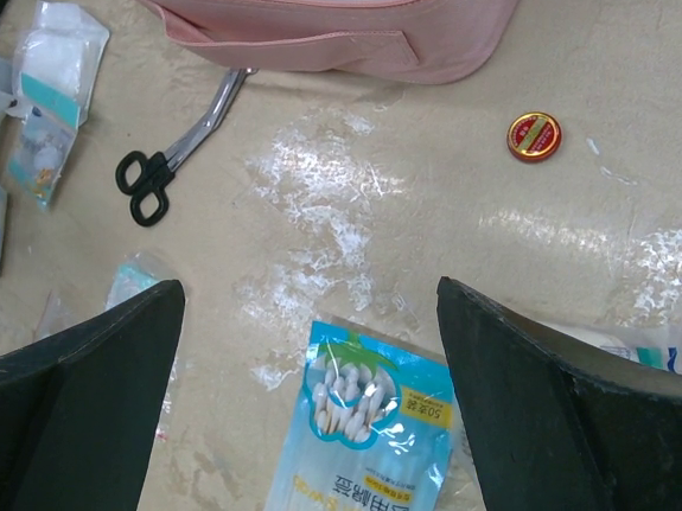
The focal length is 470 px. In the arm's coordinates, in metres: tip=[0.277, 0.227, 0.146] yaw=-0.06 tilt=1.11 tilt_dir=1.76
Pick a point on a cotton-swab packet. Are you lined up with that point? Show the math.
Cotton-swab packet: at (368, 428)
Going straight down, the gripper lands at: (410, 301)
Gap right in the image ≈ -0.023 m
Gap up in the image ≈ -0.068 m
Image right, in the arm's axes = (cos(yaw), sin(yaw)) = (cos(-0.06), sin(-0.06)) = (0.998, -0.060)
Image up, in the arm's axes = (-sin(yaw), cos(yaw)) = (0.060, 0.998)
Move = gap right × image right + gap up × image up = -0.023 × (0.998, -0.060) + (-0.068) × (0.060, 0.998) = (-0.027, -0.066) m
New position = tip + move = (0.277, 0.227) + (-0.027, -0.066) = (0.250, 0.161) m
Distance to move = √((-0.027)² + (-0.066)²) = 0.071 m
Lined up (within 0.02 m)? 0.071 ≥ 0.02, so no
